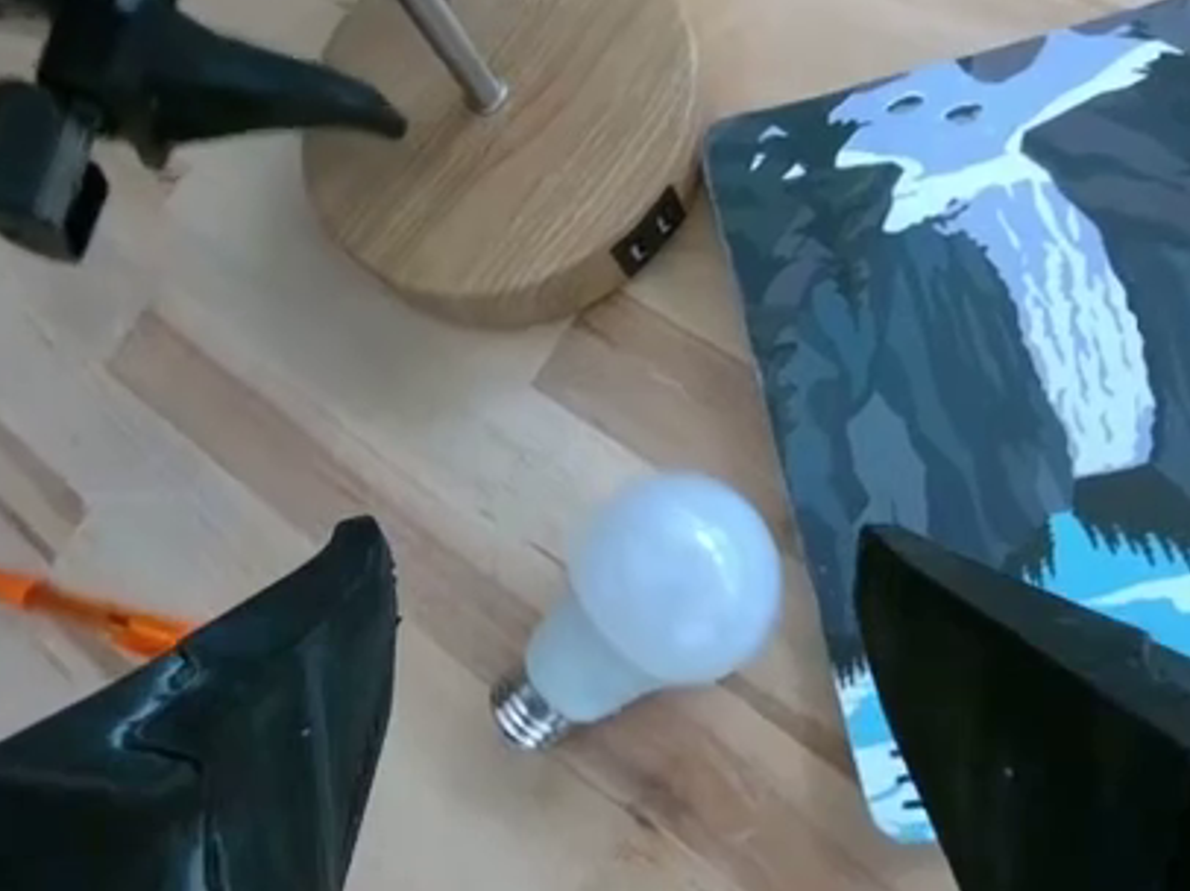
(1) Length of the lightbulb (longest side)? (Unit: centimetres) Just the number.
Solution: 7.0
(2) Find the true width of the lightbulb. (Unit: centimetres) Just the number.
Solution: 4.5
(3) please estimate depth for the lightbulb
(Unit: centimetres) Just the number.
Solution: 23.6
